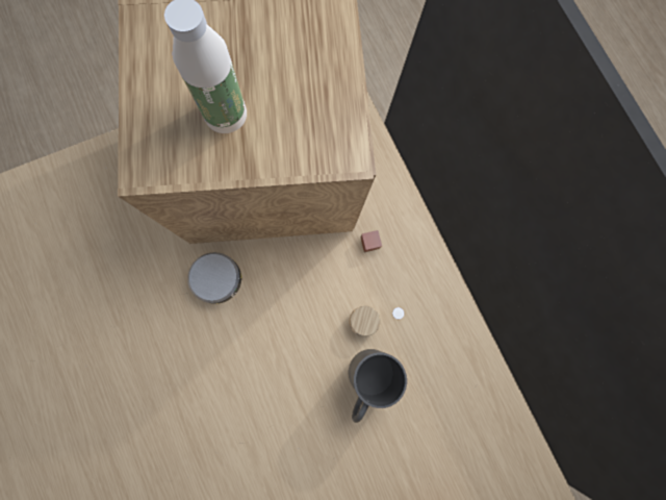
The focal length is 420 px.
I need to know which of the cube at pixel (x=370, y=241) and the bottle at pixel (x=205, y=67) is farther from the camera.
cube
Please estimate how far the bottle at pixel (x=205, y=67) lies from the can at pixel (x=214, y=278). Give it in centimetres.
39
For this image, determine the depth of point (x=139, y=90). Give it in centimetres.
49
